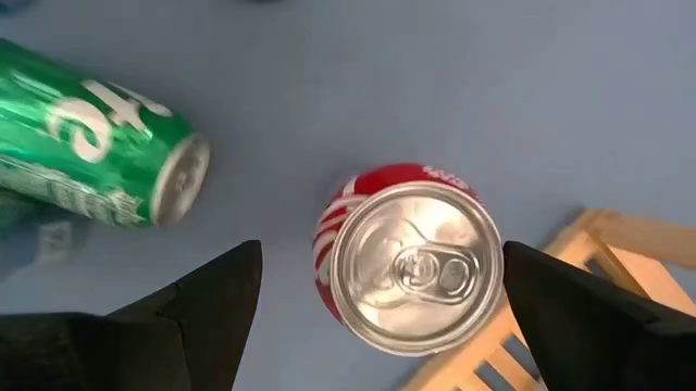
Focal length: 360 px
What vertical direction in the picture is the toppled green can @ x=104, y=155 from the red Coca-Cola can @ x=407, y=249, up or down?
up

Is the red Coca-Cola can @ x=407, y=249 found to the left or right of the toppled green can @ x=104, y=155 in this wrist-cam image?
right

